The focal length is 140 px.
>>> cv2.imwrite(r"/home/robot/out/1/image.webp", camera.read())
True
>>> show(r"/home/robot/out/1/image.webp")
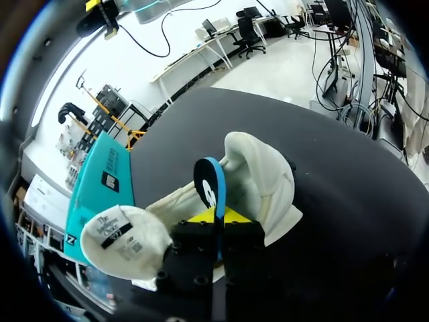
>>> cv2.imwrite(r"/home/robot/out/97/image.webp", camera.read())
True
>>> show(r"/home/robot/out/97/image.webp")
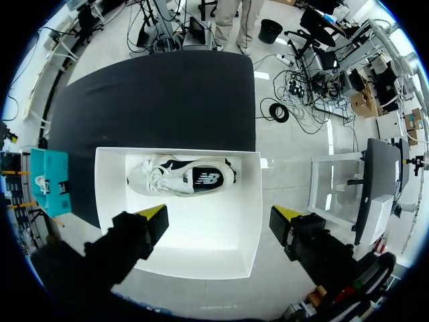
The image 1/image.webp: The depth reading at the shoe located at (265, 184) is 0.097 metres.
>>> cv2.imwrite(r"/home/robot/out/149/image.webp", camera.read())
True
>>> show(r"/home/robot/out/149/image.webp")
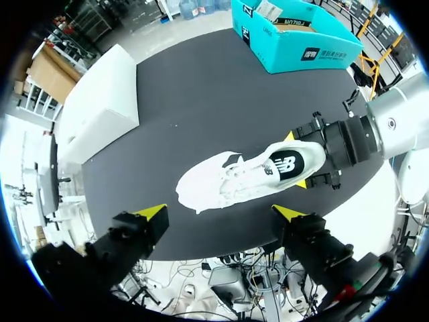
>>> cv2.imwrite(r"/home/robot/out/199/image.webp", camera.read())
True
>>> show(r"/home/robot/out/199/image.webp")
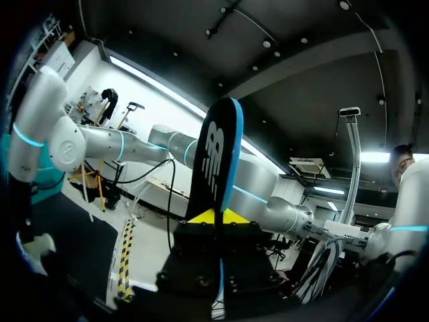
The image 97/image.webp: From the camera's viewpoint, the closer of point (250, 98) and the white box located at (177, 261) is the white box located at (177, 261).
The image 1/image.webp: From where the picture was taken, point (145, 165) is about 0.379 metres away.
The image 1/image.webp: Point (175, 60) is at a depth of 2.336 metres.
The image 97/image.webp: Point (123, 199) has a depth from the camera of 0.355 metres.
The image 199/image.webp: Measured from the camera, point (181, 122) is 3.110 metres away.
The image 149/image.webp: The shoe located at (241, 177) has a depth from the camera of 0.229 metres.
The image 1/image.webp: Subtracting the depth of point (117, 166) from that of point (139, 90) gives 1.924 metres.
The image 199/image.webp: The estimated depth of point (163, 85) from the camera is 2.554 metres.
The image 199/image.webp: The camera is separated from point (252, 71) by 2.033 metres.
